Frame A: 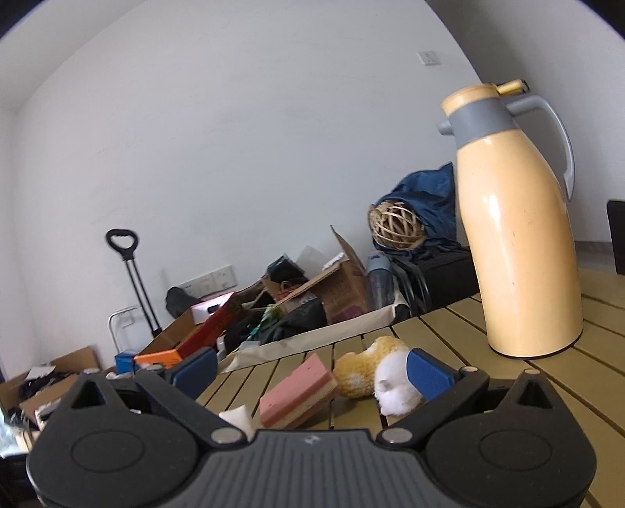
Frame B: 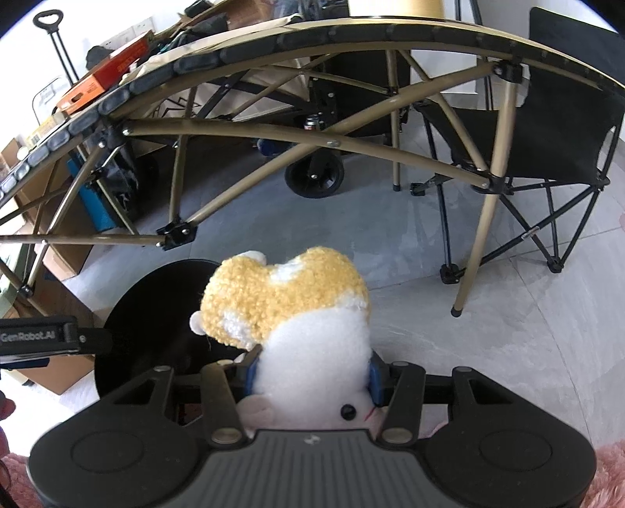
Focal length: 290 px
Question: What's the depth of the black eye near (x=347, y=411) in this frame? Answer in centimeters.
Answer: about 9.3 centimeters

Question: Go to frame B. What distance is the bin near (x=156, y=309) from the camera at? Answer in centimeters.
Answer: about 37.1 centimeters

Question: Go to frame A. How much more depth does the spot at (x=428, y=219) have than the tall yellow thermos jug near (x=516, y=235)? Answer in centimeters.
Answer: about 65.5 centimeters

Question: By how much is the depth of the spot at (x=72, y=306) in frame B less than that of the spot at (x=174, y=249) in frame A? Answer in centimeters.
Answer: 57.6 centimeters

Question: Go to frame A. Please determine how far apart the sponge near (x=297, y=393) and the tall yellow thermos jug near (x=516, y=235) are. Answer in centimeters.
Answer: about 29.5 centimeters

